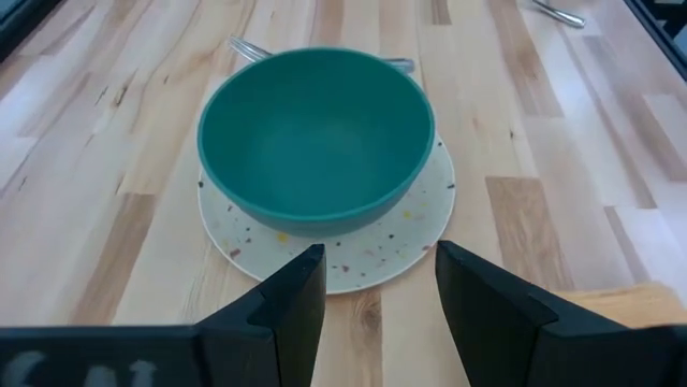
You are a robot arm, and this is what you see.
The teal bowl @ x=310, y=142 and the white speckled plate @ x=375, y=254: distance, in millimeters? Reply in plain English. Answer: Straight-line distance, the teal bowl @ x=310, y=142 to the white speckled plate @ x=375, y=254: 108 mm.
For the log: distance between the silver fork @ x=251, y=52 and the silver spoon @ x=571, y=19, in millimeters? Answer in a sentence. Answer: As the crow flies, the silver fork @ x=251, y=52 to the silver spoon @ x=571, y=19 is 389 mm.
